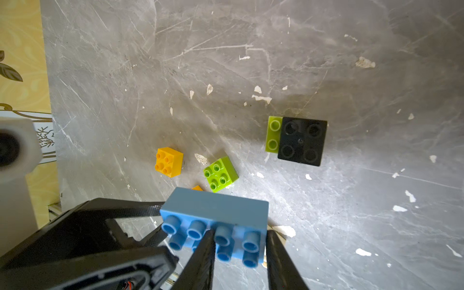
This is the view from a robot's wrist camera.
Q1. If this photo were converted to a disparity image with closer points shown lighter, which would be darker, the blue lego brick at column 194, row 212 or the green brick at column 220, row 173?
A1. The green brick.

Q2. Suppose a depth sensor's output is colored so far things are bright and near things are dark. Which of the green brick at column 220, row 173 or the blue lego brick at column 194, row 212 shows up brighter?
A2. The green brick.

